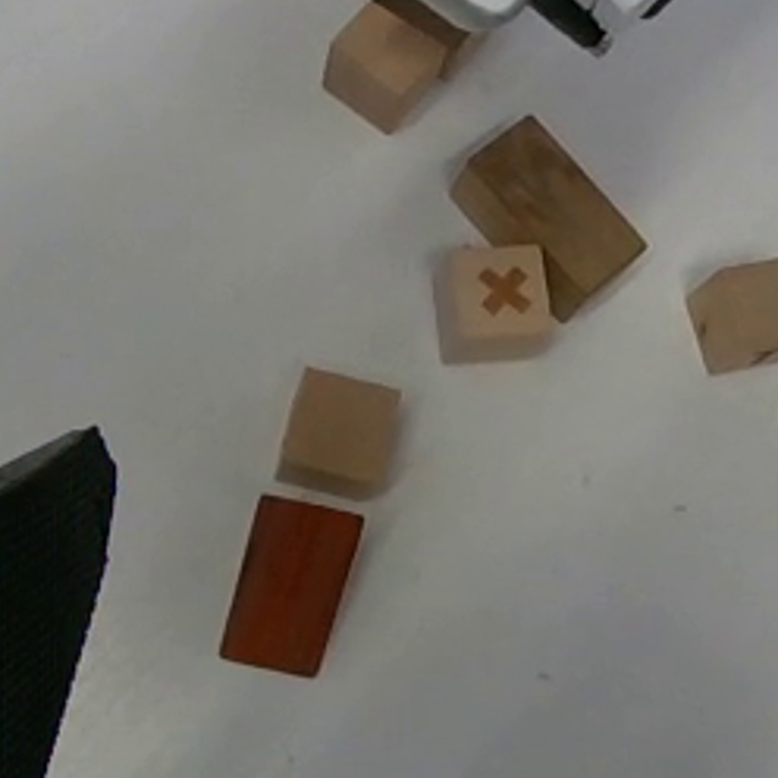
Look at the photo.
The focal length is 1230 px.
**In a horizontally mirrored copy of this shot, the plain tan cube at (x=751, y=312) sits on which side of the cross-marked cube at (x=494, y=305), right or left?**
Left.

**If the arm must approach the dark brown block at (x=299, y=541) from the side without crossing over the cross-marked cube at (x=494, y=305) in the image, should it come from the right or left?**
Left.

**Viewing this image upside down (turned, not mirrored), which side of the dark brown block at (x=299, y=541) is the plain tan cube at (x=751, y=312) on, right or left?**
Left.

